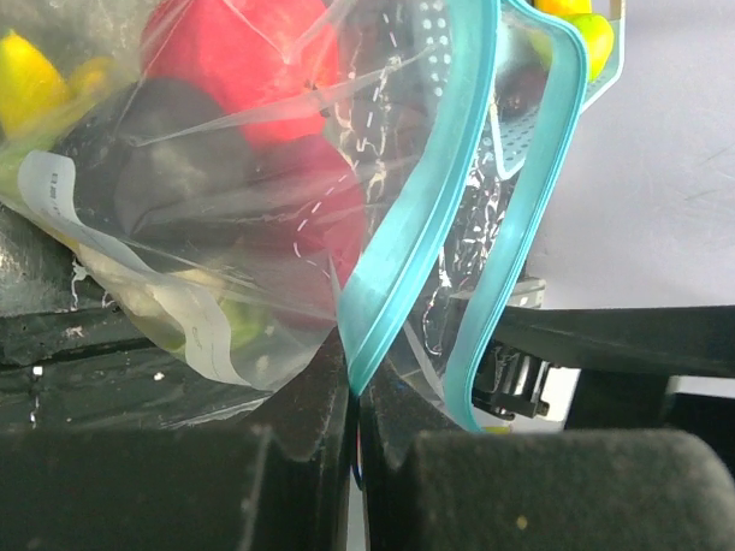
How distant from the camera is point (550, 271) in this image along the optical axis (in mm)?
782

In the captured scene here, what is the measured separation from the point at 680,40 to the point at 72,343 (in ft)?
2.418

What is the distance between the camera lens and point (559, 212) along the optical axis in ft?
2.500

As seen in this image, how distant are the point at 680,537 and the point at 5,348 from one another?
0.343 m

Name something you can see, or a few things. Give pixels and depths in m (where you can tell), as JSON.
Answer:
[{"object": "zip-top bag", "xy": [221, 264]}, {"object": "zipper", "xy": [426, 227], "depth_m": 0.112}]

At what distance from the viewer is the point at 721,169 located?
627 mm

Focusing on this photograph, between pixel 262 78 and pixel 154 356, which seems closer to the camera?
pixel 262 78

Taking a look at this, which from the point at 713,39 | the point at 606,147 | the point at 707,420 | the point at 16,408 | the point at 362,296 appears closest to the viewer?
the point at 362,296

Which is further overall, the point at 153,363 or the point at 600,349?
the point at 153,363

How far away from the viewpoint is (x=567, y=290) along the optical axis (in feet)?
2.519

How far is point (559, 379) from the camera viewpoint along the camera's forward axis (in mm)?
432

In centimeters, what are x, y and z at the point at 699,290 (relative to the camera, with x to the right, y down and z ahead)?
(41.8, 1.9, 65.4)

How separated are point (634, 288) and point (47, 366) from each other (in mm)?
683

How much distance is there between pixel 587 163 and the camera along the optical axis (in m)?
0.730

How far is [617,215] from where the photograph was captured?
0.710 metres

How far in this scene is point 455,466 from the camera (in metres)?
0.032

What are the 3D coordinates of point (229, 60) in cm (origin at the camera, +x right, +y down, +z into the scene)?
(-5.1, -8.0, 19.2)

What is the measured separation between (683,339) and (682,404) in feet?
0.120
